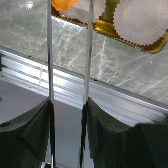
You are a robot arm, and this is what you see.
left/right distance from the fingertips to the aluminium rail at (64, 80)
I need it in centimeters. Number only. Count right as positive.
-1.7

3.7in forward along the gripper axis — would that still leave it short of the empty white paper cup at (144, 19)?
Yes.

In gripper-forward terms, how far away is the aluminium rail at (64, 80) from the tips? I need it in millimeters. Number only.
129

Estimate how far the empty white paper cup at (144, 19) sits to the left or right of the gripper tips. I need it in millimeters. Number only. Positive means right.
114

